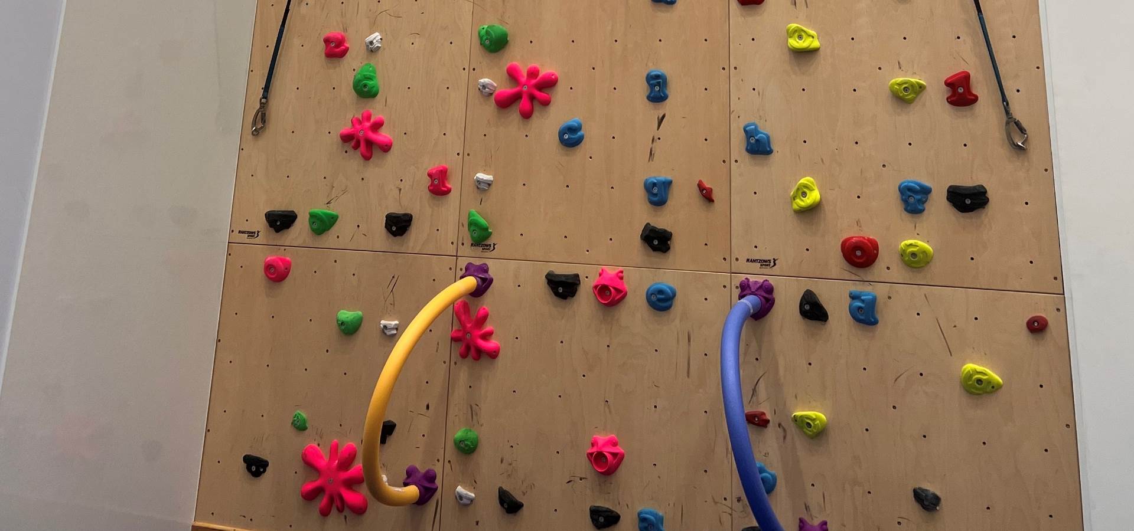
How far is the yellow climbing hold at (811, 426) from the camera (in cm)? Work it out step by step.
Endpoints: (792, 420), (827, 420)
Real size ≈ 8.6 cm
Size in pixels = 827 - 792 = 35 px
Focal length ≈ 630 px
Depth = focal length · real size / size in pixels = 630 · 8.6 / 35 = 154.8 cm
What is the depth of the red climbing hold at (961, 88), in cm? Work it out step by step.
Endpoints: (962, 70), (961, 107)
Real size ≈ 9.1 cm
Size in pixels = √((962 - 961)² + (107 - 70)²) = 37 px
Depth = focal length · real size / size in pixels = 630 · 9.1 / 37 = 154.9 cm
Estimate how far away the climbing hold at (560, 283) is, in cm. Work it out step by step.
Endpoints: (545, 282), (580, 282)
Real size ≈ 9.3 cm
Size in pixels = 580 - 545 = 35 px
Depth = focal length · real size / size in pixels = 630 · 9.3 / 35 = 167.4 cm
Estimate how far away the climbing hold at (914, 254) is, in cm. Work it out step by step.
Endpoints: (898, 252), (933, 252)
Real size ≈ 8.5 cm
Size in pixels = 933 - 898 = 35 px
Depth = focal length · real size / size in pixels = 630 · 8.5 / 35 = 153.0 cm
